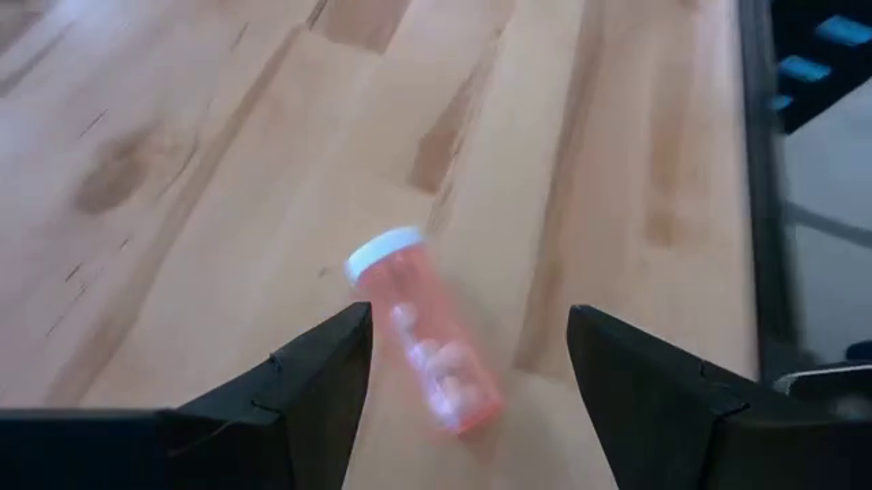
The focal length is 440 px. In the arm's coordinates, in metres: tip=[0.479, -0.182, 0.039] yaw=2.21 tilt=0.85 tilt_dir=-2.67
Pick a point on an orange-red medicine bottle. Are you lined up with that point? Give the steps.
Orange-red medicine bottle: at (429, 346)
Spot straight below the gripper: (447, 363)
Gap right in the image ~ -0.007 m
Gap up in the image ~ 0.006 m
Image right, in the arm's axes = (cos(yaw), sin(yaw)) = (cos(2.21), sin(2.21)) = (-0.597, 0.803)
Image up, in the arm's axes = (-sin(yaw), cos(yaw)) = (-0.803, -0.597)
Move = gap right * image right + gap up * image up = -0.007 * (-0.597, 0.803) + 0.006 * (-0.803, -0.597) = (-0.001, -0.009) m
New position = tip + move = (0.479, -0.182) + (-0.001, -0.009) = (0.478, -0.191) m
Distance to move = sqrt((-0.001)**2 + (-0.009)**2) = 0.009 m
Lined up (within 0.02 m)? 0.009 < 0.02, so yes
